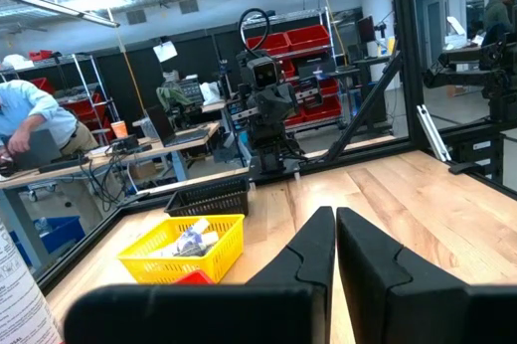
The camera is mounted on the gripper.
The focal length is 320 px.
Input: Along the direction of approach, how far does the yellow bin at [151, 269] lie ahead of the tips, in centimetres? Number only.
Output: 25.5
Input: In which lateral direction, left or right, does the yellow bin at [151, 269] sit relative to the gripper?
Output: left
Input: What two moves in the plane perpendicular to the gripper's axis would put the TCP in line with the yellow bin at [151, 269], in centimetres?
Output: left by 21.6; down by 21.6
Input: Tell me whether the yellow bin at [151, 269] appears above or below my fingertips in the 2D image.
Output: below
